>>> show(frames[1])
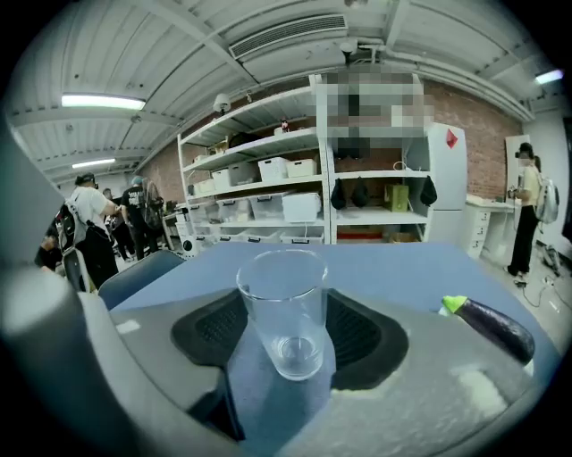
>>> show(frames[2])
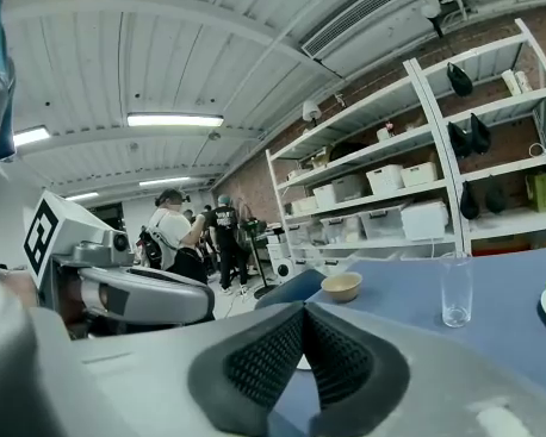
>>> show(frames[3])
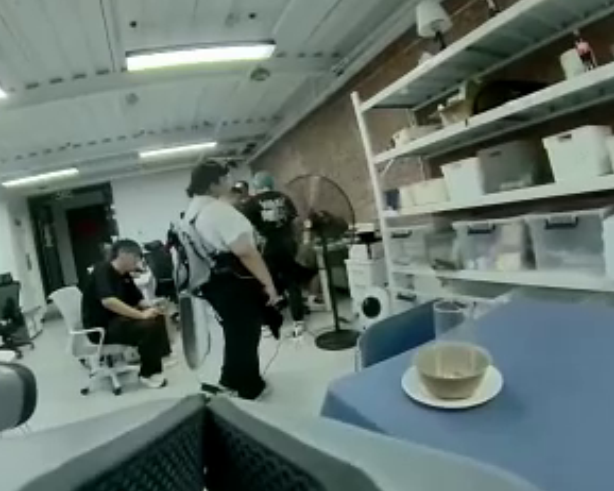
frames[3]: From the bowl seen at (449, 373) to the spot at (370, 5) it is 3.16 m.
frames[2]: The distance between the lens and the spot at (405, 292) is 0.37 m.
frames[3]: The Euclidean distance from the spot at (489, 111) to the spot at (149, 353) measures 2.62 m.
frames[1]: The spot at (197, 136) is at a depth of 1.41 m.
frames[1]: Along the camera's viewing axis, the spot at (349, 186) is 1.48 m out.
